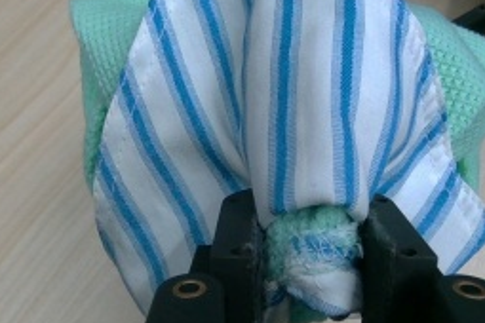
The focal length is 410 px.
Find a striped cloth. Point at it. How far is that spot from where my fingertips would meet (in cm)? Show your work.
Where the fingertips would meet: at (303, 225), depth ≈ 11.4 cm
Striped cloth: at (278, 101), depth ≈ 8.7 cm
Forward = object depth - fingertip depth = 8.7 - 11.4 = -2.7 cm
Right of the fingertips ≈ -0.7 cm
Down from the fingertips ≈ -2.8 cm
Distance = sqrt(forward^2 + right^2 + down^2) = sqrt((-2.7)^2 + (-0.7)^2 + (-2.8)^2) = 4.0 cm
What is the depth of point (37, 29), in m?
0.263
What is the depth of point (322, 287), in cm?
8.5
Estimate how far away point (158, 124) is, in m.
0.100
